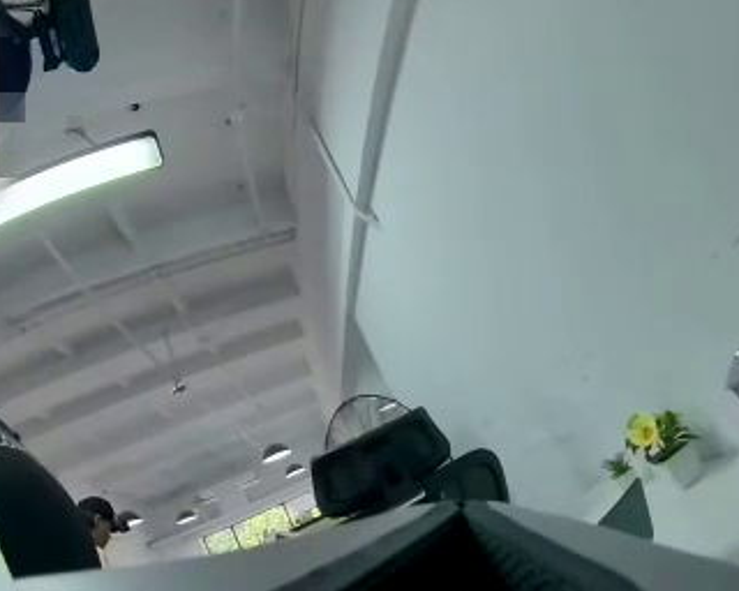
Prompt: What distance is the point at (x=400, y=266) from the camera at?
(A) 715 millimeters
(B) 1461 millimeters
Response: B

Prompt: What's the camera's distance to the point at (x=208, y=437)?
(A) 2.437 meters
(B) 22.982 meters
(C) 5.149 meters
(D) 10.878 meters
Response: C

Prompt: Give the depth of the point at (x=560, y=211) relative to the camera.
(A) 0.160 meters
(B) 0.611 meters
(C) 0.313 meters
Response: B

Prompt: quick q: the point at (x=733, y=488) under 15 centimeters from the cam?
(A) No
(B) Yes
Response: A

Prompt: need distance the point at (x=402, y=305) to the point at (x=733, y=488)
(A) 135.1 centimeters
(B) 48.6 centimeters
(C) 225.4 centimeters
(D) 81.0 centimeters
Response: A

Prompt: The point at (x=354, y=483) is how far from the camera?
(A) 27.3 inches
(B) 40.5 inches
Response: A

